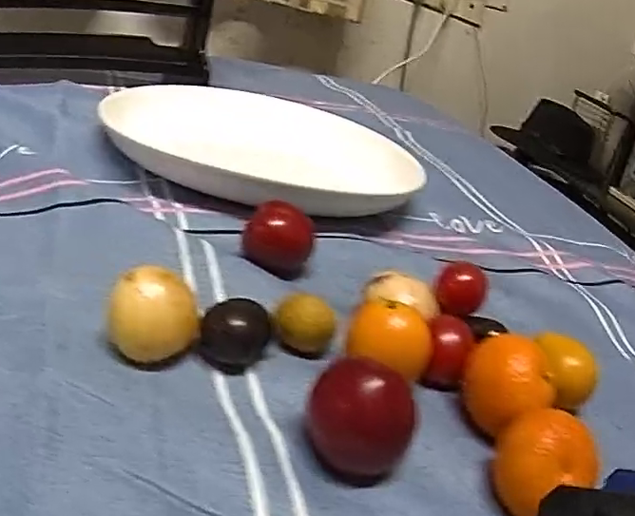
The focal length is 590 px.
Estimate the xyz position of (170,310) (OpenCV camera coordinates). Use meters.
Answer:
(-0.055, 0.019, 0.214)

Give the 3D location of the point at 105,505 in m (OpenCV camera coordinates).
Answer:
(-0.060, 0.072, 0.151)

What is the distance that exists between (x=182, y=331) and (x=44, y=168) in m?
0.183

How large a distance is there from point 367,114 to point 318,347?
0.494 meters

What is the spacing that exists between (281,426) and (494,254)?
27.8 cm

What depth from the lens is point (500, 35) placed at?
4.876ft

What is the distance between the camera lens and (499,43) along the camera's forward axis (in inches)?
58.91

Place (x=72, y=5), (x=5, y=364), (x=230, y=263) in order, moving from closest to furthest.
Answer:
(x=5, y=364) → (x=230, y=263) → (x=72, y=5)

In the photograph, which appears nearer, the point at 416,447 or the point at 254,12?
the point at 416,447

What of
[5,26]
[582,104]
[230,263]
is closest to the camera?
[230,263]

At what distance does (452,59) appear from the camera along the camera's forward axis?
4.828 feet

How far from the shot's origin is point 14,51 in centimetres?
52.8

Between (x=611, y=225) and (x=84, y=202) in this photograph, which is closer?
(x=84, y=202)

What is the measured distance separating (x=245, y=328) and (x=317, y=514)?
81 mm

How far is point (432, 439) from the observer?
0.748ft

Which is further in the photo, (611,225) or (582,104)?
(582,104)

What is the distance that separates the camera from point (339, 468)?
190 mm

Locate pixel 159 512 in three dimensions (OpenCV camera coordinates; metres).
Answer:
(-0.045, 0.075, 0.155)

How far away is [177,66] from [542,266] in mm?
424

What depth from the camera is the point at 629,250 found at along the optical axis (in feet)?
1.993

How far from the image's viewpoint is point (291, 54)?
132.8 cm

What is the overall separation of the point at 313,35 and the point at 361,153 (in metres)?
0.913

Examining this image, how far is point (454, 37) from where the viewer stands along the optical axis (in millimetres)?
1448
